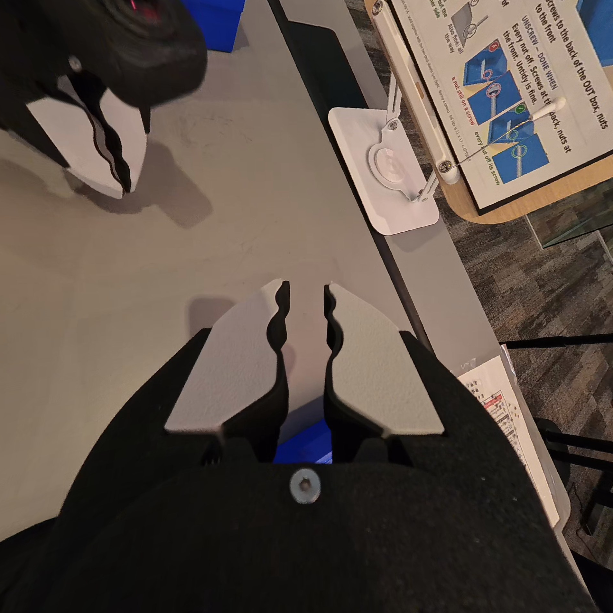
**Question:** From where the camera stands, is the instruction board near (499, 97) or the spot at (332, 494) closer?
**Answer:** the spot at (332, 494)

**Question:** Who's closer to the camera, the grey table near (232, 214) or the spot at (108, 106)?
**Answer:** the spot at (108, 106)

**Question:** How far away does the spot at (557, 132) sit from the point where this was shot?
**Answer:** 8.9 inches

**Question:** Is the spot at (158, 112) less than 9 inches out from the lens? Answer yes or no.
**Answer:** no

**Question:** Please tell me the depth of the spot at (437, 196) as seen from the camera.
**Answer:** 66.8 inches

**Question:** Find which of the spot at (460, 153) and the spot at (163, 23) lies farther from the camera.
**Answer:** the spot at (460, 153)

